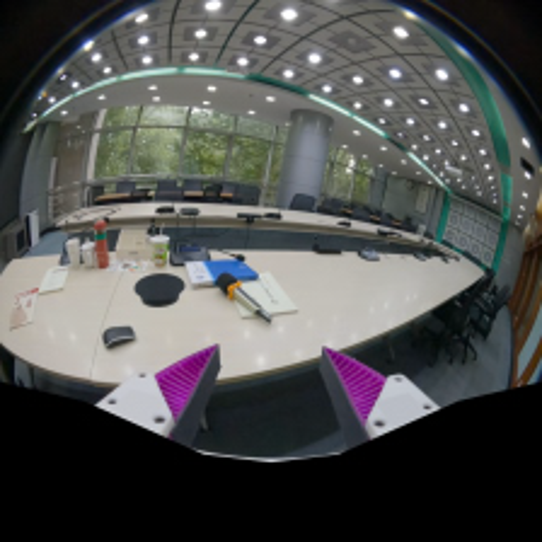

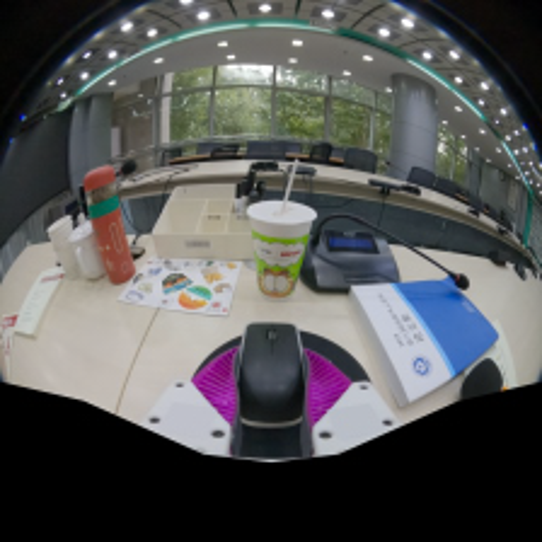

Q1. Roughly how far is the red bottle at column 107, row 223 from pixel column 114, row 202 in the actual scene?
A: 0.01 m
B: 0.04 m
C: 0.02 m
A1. B

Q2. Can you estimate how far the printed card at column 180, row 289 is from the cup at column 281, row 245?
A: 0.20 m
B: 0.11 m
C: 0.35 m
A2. A

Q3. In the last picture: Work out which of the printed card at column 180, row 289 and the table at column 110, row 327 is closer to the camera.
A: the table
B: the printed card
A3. A

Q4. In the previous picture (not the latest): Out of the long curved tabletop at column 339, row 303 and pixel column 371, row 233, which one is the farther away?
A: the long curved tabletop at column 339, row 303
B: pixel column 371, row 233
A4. B

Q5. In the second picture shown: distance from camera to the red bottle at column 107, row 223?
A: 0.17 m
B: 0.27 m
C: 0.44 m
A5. B

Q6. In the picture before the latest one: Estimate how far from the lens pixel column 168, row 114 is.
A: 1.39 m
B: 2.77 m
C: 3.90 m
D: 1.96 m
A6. C

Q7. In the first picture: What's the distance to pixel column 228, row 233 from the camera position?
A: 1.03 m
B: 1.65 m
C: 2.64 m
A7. C

